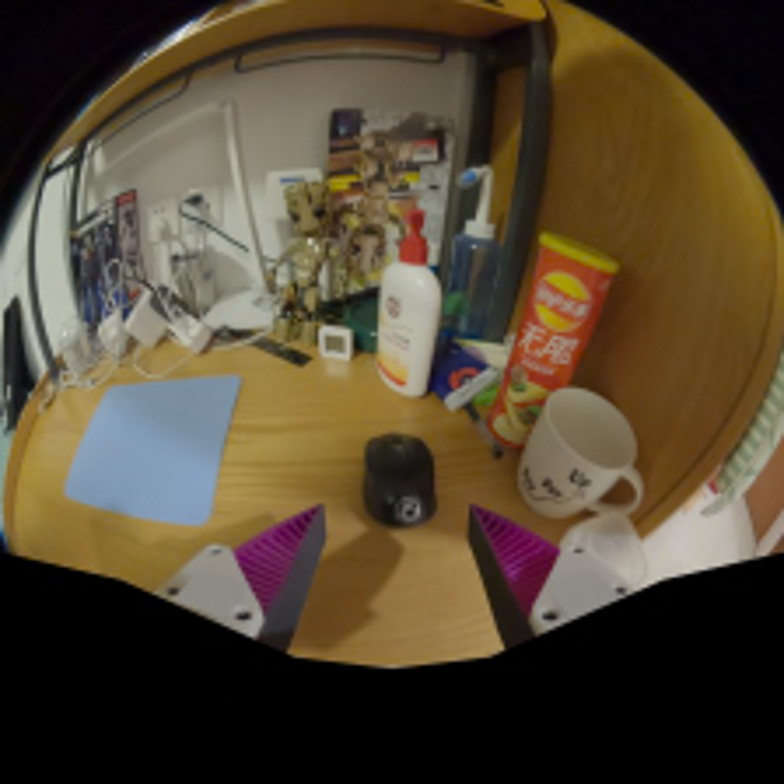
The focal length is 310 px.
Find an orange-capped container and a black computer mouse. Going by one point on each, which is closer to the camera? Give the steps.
Orange-capped container: at (568, 285), depth ≈ 18.9 cm
Black computer mouse: at (397, 470), depth ≈ 23.7 cm
Compare the depths: 18.9 < 23.7
Closer: orange-capped container
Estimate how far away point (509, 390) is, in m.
0.28
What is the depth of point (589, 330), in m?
0.21
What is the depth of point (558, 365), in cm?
23.2
